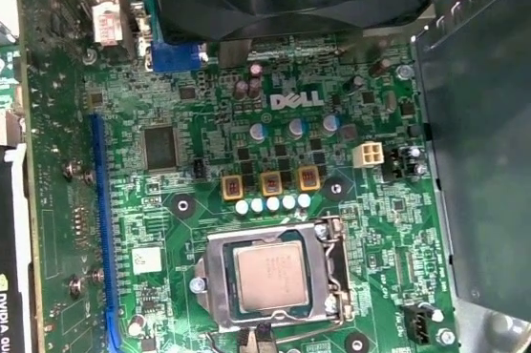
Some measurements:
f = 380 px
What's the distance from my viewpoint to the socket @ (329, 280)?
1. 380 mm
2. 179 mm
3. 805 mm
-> 2
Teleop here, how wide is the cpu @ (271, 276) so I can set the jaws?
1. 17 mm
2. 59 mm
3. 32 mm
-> 3
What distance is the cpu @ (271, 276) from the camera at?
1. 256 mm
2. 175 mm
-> 2
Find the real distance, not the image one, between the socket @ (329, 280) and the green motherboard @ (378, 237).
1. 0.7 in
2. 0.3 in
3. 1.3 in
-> 3
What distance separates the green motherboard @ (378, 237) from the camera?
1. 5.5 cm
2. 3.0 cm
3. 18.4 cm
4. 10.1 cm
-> 3
